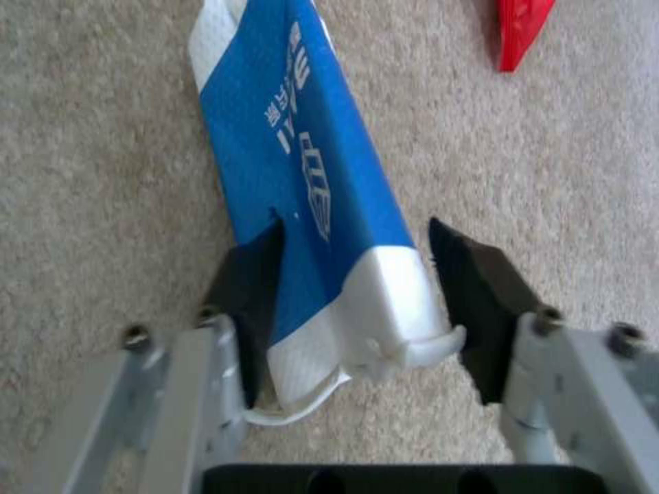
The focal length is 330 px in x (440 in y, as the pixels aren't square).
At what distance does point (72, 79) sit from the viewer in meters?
0.119

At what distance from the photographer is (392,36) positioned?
19.7 cm

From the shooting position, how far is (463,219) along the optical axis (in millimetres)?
211

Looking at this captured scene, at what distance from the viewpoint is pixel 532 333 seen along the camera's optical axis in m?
0.078

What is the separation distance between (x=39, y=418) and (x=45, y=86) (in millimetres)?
85

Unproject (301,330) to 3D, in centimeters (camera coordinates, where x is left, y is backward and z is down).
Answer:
(1.2, -13.3, 2.5)

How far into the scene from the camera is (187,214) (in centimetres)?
13.4

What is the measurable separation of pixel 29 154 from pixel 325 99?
0.102m

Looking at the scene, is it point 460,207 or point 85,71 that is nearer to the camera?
point 85,71

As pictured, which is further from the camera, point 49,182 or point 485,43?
point 485,43

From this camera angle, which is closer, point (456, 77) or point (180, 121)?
point (180, 121)

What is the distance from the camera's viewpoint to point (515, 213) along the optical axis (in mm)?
239

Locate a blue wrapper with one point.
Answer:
(302, 158)

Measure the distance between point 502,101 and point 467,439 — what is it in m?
0.181

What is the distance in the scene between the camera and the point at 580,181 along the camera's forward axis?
0.957 ft

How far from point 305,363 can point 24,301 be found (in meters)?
0.097

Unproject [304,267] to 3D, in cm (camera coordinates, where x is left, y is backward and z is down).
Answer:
(1.1, -13.0, 0.6)

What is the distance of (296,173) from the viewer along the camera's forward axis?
12.9cm
